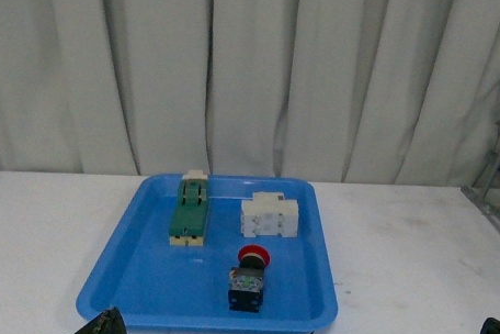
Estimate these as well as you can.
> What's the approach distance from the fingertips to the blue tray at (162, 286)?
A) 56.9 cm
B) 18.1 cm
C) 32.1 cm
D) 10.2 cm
C
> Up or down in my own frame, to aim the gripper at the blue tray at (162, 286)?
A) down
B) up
A
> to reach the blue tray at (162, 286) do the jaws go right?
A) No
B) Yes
A
